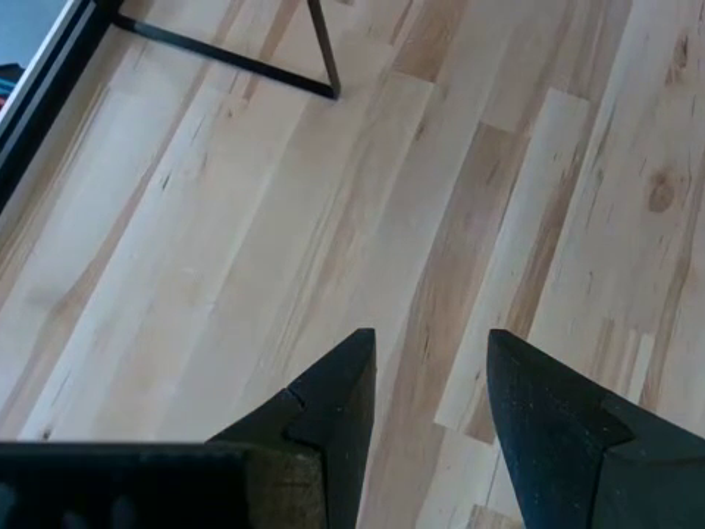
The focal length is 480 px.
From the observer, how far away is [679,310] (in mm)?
331

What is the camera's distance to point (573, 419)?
0.209 ft

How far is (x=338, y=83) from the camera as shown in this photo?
0.38 meters

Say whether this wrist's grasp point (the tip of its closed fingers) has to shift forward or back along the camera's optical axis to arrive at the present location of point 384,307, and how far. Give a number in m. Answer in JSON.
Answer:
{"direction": "forward", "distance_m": 0.243}

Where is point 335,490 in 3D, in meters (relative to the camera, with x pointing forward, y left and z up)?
(0.062, 0.002, -0.030)

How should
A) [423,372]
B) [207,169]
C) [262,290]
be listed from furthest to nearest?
1. [207,169]
2. [262,290]
3. [423,372]

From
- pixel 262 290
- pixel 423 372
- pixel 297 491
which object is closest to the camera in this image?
pixel 297 491

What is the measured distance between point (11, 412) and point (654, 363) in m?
0.46

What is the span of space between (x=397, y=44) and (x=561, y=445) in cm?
39.3

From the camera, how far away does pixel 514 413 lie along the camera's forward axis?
0.278 feet

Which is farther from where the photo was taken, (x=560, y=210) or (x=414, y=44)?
(x=414, y=44)

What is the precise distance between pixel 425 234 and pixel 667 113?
0.23 meters

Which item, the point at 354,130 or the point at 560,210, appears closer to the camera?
the point at 560,210

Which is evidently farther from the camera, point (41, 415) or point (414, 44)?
point (414, 44)

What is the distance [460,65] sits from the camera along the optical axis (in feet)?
1.28

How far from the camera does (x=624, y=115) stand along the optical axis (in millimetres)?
368

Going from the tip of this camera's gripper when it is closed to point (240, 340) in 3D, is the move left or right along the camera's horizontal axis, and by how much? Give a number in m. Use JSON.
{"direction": "left", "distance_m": 0.101}

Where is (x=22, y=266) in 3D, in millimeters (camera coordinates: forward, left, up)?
(381, 249, -2)

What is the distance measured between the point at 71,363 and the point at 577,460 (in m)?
0.38

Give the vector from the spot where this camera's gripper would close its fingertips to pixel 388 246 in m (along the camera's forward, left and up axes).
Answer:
(0.253, -0.008, 0.034)

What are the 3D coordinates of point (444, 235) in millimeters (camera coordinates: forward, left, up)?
(359, -71, 22)

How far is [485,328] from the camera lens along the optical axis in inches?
13.44

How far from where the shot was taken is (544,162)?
36.5 centimetres

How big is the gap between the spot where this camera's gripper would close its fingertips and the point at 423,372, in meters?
0.24

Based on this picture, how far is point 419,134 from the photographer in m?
0.38

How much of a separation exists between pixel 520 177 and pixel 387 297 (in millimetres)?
142

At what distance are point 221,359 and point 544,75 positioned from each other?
0.34 m
